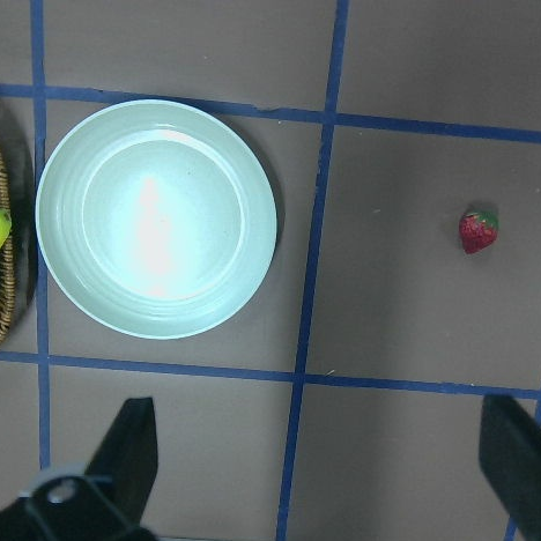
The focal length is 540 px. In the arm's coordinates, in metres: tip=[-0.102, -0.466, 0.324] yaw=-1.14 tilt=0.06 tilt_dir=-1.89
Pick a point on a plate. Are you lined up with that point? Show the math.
Plate: pixel (157, 214)
Where the gripper would land: (284, 230)
Offset right in the picture: about -0.108 m
Offset up in the picture: about 0.018 m
Picture right, in the arm's axes = (cos(yaw), sin(yaw)) = (cos(-1.14), sin(-1.14)) = (0.418, -0.909)
Picture up, in the arm's axes = (-sin(yaw), cos(yaw)) = (0.909, 0.418)
Move = offset right * picture right + offset up * picture up = -0.108 * (0.418, -0.909) + 0.018 * (0.909, 0.418) = (-0.029, 0.106) m
Goal = tip + move = (-0.102, -0.466) + (-0.029, 0.106) = (-0.131, -0.360) m
Distance to move = sqrt((-0.029)^2 + 0.106^2) = 0.110 m
Lined up (within 0.02 m)? 0.110 >= 0.02, so no
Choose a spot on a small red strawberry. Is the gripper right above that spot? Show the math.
Small red strawberry: pixel (479, 225)
Where the gripper would land: (284, 230)
Offset right in the picture: about 0.161 m
Offset up in the picture: about 0.004 m
Picture right, in the arm's axes = (cos(yaw), sin(yaw)) = (cos(-1.14), sin(-1.14)) = (0.418, -0.909)
Picture up, in the arm's axes = (-sin(yaw), cos(yaw)) = (0.909, 0.418)
Move = offset right * picture right + offset up * picture up = 0.161 * (0.418, -0.909) + 0.004 * (0.909, 0.418) = (0.071, -0.145) m
Goal = tip + move = (-0.102, -0.466) + (0.071, -0.145) = (-0.031, -0.611) m
Distance to move = sqrt(0.071^2 + (-0.145)^2) = 0.161 m
Lined up (within 0.02 m)? 0.161 >= 0.02, so no
